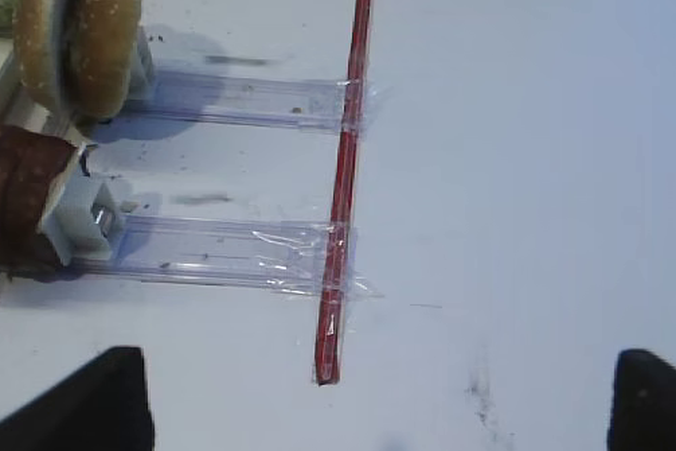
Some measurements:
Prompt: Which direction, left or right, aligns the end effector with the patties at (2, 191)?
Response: left

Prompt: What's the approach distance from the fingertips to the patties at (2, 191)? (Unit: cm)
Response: 16.5

